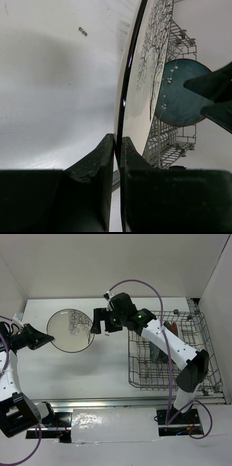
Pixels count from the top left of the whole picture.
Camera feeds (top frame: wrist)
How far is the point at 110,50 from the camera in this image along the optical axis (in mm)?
547

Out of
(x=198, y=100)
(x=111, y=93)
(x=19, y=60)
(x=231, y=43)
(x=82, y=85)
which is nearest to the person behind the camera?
(x=19, y=60)

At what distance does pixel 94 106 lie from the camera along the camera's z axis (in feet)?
1.639

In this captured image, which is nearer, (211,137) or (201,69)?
(201,69)

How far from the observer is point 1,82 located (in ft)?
1.032

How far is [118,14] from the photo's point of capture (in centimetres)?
58.0

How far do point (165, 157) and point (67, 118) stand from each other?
56.0 centimetres

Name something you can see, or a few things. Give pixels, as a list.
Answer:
- teal plate (183, 92)

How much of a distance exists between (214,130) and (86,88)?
698 mm

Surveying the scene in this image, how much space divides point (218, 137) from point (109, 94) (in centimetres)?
62.4

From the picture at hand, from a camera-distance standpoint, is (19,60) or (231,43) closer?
(19,60)

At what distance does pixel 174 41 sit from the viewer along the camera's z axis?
0.783m

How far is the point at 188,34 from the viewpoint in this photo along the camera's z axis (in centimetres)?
91.9

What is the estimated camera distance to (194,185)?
0.102 ft

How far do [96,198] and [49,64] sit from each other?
0.374 meters

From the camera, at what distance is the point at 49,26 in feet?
1.259

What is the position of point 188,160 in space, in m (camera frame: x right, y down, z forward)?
(0.383, 0.235, 0.976)

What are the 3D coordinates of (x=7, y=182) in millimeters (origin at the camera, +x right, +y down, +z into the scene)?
(-19, 11, 33)
